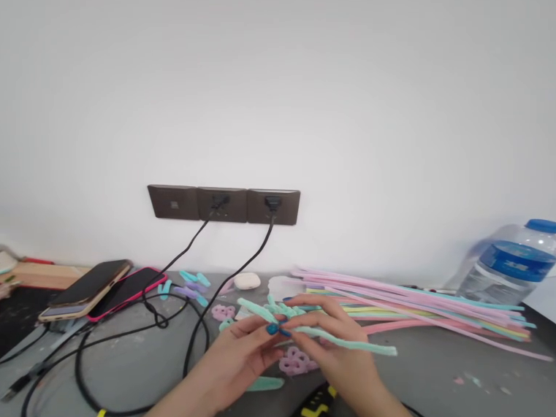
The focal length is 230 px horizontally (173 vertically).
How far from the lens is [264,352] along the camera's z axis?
27.9cm

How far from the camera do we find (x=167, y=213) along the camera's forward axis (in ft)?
1.292

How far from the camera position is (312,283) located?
0.426m

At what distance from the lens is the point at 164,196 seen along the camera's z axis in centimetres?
37.0

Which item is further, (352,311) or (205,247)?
(205,247)

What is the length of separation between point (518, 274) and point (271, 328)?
379 millimetres

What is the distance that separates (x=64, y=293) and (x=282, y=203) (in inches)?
19.30

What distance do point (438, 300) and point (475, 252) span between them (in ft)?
0.454

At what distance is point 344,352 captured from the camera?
0.777 feet

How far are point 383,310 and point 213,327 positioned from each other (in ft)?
0.900

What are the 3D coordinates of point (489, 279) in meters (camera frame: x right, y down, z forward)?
(0.337, 0.155, 0.409)

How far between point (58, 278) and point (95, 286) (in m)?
0.105

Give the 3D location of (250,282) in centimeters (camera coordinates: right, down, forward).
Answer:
(-5.7, 19.1, 43.3)

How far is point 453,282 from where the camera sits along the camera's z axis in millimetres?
476

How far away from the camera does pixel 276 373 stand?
0.298 m

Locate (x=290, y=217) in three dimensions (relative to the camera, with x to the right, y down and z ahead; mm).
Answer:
(17, 20, 383)

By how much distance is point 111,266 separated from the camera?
19.05 inches

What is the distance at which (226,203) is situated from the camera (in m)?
0.377

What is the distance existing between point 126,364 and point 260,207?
1.152 feet
